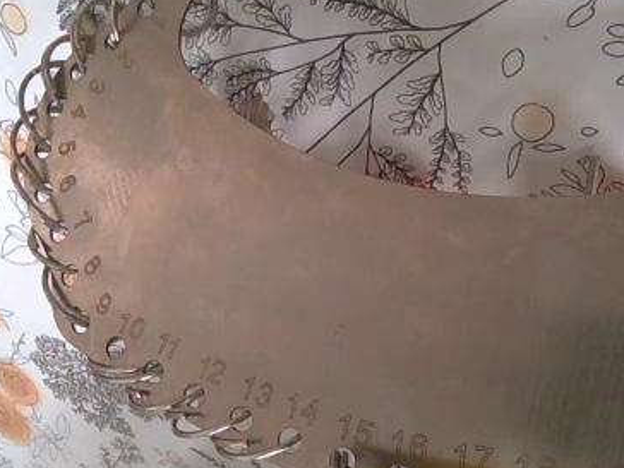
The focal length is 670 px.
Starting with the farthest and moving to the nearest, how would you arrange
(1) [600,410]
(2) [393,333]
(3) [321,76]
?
1. (3) [321,76]
2. (2) [393,333]
3. (1) [600,410]

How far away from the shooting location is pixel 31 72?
189 millimetres

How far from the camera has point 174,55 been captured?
0.167 m

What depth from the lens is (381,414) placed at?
0.128 metres

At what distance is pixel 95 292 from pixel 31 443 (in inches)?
8.75

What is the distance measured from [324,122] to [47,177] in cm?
7.4

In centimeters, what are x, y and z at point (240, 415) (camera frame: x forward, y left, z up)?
(14.0, 1.5, -3.8)

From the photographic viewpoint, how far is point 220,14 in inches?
6.49

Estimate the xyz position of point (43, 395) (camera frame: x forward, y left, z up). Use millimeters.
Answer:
(315, 126, -76)

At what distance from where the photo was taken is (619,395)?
11.4cm

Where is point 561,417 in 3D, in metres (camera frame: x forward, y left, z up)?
(0.116, -0.044, -0.033)

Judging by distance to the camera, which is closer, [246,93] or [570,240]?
[570,240]

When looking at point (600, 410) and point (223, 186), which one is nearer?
point (600, 410)

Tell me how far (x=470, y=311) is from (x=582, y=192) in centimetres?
4.1

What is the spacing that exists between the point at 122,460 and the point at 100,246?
7.06 inches

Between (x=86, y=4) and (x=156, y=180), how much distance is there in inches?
1.92

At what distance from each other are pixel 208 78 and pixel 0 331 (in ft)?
0.614

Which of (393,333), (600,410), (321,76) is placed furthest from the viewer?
(321,76)

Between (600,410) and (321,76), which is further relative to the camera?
(321,76)

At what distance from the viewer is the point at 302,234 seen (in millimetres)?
154

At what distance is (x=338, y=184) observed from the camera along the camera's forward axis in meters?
0.159

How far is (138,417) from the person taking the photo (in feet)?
0.942

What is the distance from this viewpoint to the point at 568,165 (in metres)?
0.146
